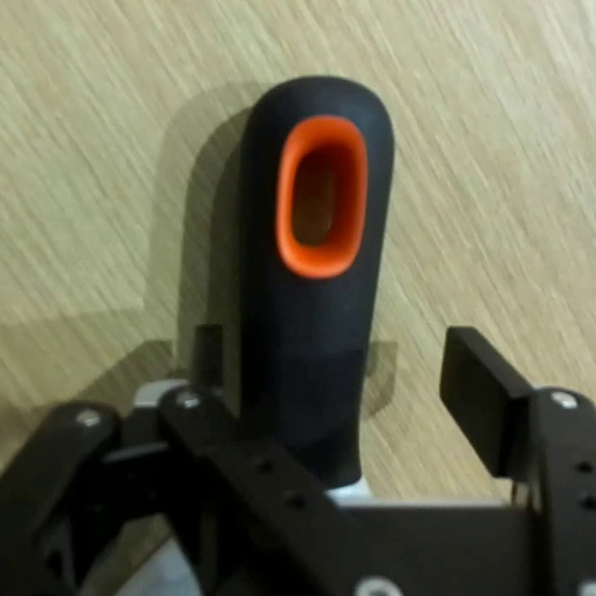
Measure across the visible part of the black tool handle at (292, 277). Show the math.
True size ≈ 3.6 cm
Opposite edges: (240, 272), (376, 287)
Apparent size = √((376 - 240)² + (287 - 272)²) = 137 px
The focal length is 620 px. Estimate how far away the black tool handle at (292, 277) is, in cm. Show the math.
Distance from the camera = focal length · true size / apparent size = 620 · 3.6 / 137 = 16.3 cm
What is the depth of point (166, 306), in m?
0.19
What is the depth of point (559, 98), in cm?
17.1
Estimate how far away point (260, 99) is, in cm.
15.6
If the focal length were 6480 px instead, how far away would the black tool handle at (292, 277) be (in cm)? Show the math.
Distance from the camera = focal length · true size / apparent size = 6480 · 3.6 / 137 = 170.3 cm
